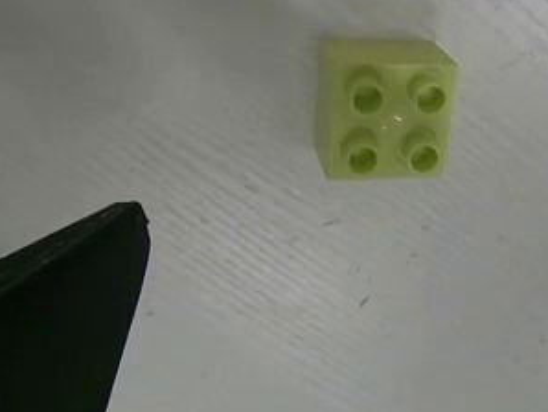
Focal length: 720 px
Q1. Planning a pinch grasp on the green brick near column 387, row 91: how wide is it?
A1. 1.3 in

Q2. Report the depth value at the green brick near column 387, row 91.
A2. 7.0 in

